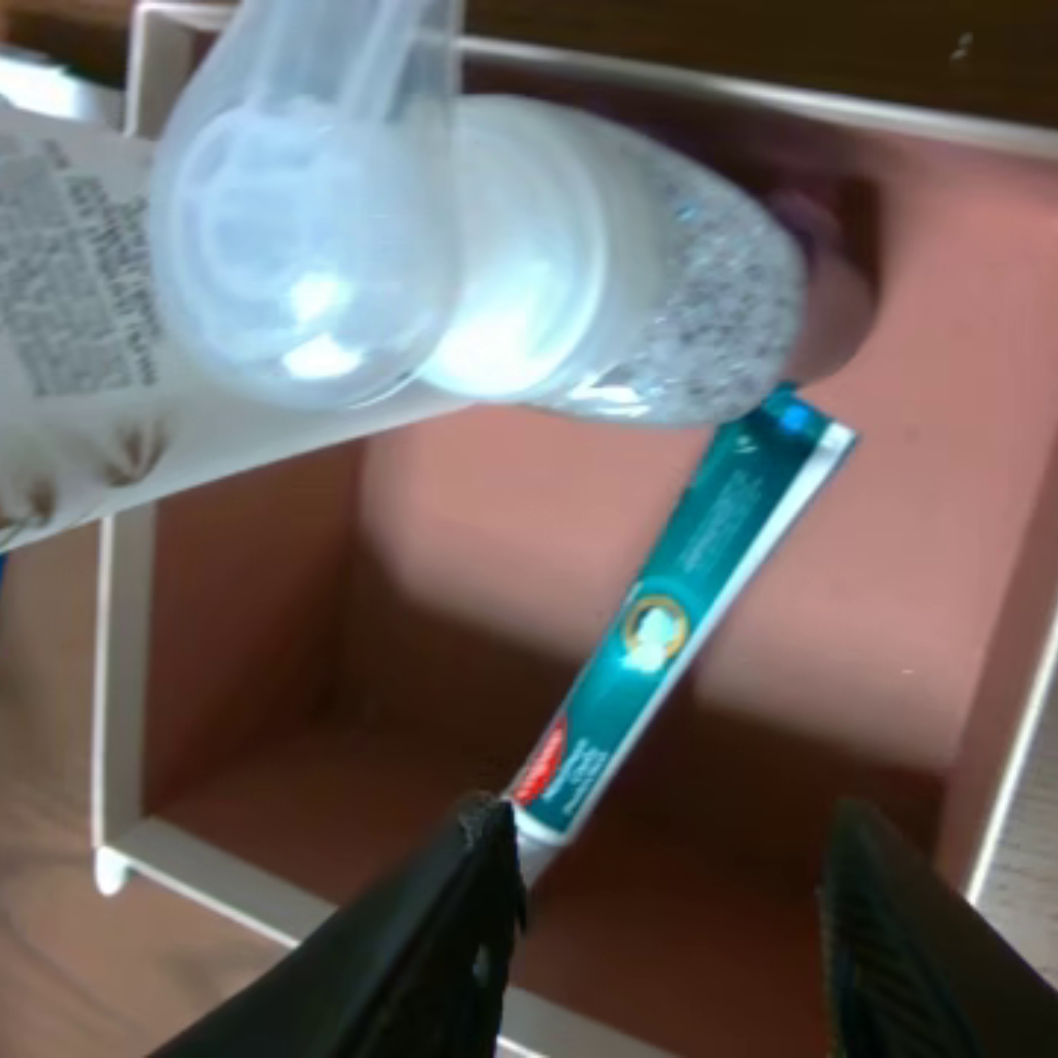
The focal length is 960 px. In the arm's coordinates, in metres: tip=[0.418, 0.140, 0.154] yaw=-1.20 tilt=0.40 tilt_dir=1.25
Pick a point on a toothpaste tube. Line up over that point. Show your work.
Toothpaste tube: pixel (774, 454)
Where the gripper would land: (855, 553)
Error right in the picture: about -0.020 m
Error up in the picture: about 0.026 m
Picture right, in the arm's axes = (cos(yaw), sin(yaw)) = (cos(-1.20), sin(-1.20)) = (0.362, -0.932)
Picture up, in the arm's axes = (-sin(yaw), cos(yaw)) = (0.932, 0.362)
Move = error right * picture right + error up * picture up = -0.020 * (0.362, -0.932) + 0.026 * (0.932, 0.362) = (0.017, 0.028) m
New position = tip + move = (0.418, 0.140) + (0.017, 0.028) = (0.435, 0.168) m
Length of the move = sqrt(0.017^2 + 0.028^2) = 0.033 m
Lined up already (within 0.02 m)? 0.033 >= 0.02, so no
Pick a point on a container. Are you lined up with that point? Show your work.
Container: pixel (357, 601)
Where the gripper would land: (855, 553)
Error right in the picture: about -0.154 m
Error up in the picture: about -0.026 m
Picture right, in the arm's axes = (cos(yaw), sin(yaw)) = (cos(-1.20), sin(-1.20)) = (0.362, -0.932)
Picture up, in the arm's axes = (-sin(yaw), cos(yaw)) = (0.932, 0.362)
Move = error right * picture right + error up * picture up = -0.154 * (0.362, -0.932) + (-0.026) * (0.932, 0.362) = (-0.080, 0.134) m
New position = tip + move = (0.418, 0.140) + (-0.080, 0.134) = (0.338, 0.274) m
Length of the move = sqrt((-0.080)^2 + 0.134^2) = 0.156 m
Lined up (within 0.02 m)? 0.156 >= 0.02, so no
